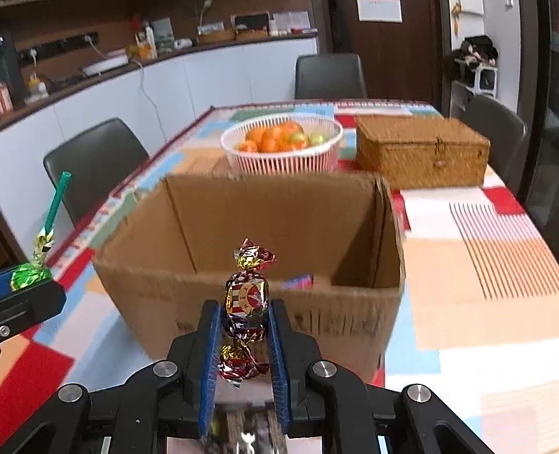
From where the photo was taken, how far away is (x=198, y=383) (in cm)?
7.0

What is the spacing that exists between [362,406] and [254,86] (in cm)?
209.5

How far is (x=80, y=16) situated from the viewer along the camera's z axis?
4.267 feet

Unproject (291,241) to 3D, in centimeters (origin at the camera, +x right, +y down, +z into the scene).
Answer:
(1.3, 1.6, 34.7)

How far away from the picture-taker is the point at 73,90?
1.002 metres

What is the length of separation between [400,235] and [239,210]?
17.8cm

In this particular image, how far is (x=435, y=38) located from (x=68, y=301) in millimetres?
2611

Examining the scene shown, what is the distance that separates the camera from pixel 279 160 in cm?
54.9

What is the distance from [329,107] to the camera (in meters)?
1.047

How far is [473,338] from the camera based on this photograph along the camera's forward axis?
0.291 m

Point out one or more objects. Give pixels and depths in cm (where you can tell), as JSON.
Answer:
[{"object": "patchwork cloth", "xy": [494, 281], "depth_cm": 35.0}, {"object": "small wrapper", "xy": [298, 281]}, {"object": "foil-wrapped candy", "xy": [244, 299], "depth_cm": 11.3}]

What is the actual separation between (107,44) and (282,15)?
120.3 cm

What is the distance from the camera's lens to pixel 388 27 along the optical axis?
75.47 inches

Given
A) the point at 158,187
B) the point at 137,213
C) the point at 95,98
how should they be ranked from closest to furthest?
the point at 137,213 → the point at 158,187 → the point at 95,98

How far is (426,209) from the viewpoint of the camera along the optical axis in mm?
496

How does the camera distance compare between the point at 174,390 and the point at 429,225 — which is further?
the point at 429,225

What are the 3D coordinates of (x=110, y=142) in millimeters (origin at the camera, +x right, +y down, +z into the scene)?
(-557, -286, 915)

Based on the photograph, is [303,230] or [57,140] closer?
[303,230]
